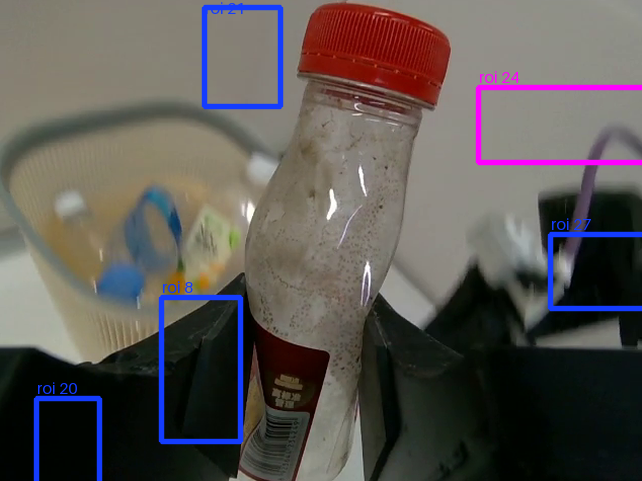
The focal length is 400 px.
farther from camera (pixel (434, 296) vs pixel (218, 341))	pixel (434, 296)
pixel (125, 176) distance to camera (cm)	47.9
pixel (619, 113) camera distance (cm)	50.5
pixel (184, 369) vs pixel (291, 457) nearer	pixel (184, 369)
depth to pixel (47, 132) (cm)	36.9
